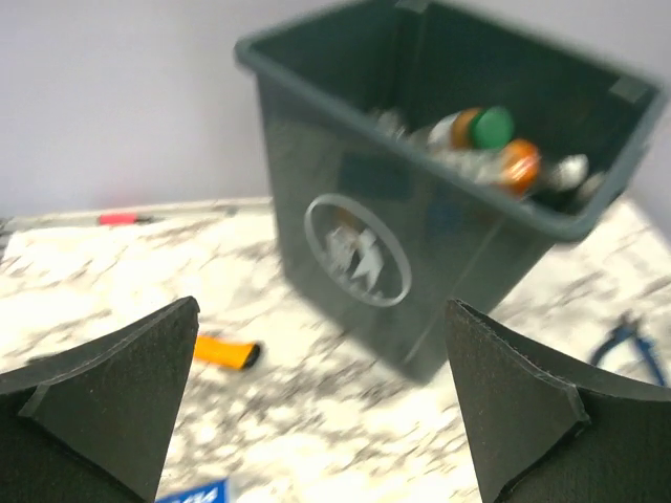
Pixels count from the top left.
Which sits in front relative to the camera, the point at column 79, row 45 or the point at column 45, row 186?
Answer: The closer one is the point at column 79, row 45.
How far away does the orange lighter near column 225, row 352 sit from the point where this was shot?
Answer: It's about 0.514 meters away.
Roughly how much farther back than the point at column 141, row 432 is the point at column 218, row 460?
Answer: Estimated 0.351 meters.
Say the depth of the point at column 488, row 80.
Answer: Around 0.476 meters.
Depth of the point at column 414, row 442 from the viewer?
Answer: 0.488 meters.
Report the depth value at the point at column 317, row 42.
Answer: Somewhere near 0.419 meters.
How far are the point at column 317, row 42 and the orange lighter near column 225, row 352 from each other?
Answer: Looks like 0.373 meters.
